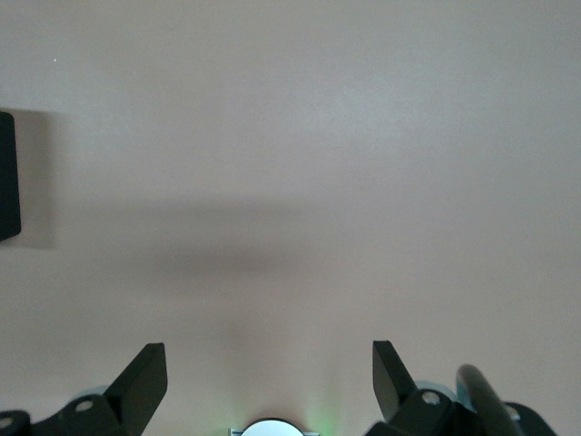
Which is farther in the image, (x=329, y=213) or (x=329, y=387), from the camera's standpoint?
(x=329, y=387)

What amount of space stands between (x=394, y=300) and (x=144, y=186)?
0.505m

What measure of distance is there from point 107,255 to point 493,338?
2.461ft

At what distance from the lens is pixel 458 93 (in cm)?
57.8

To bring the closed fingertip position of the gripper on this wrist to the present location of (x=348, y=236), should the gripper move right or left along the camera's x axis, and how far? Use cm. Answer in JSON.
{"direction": "right", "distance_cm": 11.1}

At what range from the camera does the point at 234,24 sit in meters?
0.574

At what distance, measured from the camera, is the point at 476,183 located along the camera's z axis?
1.988ft

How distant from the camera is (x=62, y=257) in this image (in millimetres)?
672

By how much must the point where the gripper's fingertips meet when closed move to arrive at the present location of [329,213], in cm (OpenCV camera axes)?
(7.5, -7.1, 46.5)

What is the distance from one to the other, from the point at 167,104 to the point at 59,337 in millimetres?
519

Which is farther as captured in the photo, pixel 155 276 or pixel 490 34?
pixel 155 276

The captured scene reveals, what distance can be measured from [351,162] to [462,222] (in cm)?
22.5

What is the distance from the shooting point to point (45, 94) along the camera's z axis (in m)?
0.611

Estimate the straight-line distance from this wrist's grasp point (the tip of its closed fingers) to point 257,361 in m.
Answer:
0.580

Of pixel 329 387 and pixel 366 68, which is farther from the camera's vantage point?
pixel 329 387

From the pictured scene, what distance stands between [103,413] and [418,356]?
680mm

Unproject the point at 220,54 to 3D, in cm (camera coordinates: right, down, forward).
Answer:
(-12.2, -27.5, 58.5)

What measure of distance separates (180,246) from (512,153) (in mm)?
610

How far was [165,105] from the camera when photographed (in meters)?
0.605

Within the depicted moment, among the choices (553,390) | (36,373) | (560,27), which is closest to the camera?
(560,27)

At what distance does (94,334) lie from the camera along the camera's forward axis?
0.702 meters

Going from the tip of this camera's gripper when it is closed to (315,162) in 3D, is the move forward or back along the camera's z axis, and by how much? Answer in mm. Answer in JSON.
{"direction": "forward", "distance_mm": 448}

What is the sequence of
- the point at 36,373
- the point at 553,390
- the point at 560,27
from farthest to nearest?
the point at 36,373 > the point at 553,390 > the point at 560,27

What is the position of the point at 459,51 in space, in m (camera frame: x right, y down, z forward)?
(0.271, -0.273, 0.565)

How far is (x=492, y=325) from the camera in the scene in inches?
25.79

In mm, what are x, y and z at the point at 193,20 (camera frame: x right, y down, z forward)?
(-164, -329, 576)

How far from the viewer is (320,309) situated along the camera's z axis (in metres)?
0.666
